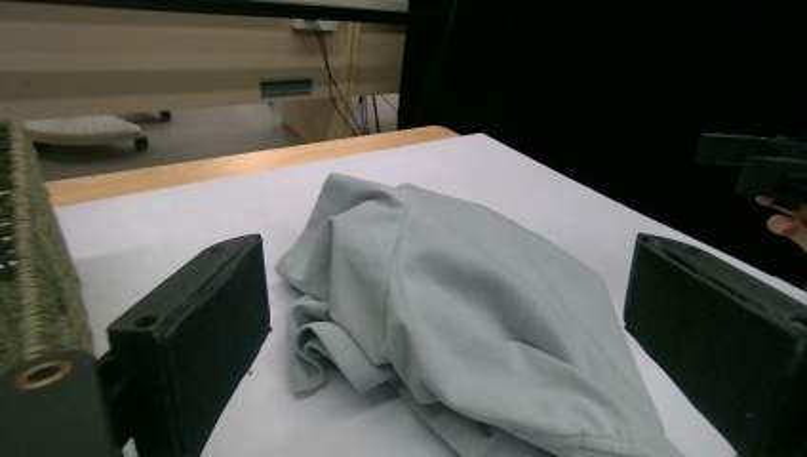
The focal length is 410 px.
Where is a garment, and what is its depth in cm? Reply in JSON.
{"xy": [450, 309], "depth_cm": 26.2}
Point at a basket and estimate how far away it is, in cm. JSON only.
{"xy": [42, 315], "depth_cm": 15.3}
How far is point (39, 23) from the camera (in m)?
1.08
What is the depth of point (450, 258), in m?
0.28
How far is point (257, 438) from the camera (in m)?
0.24
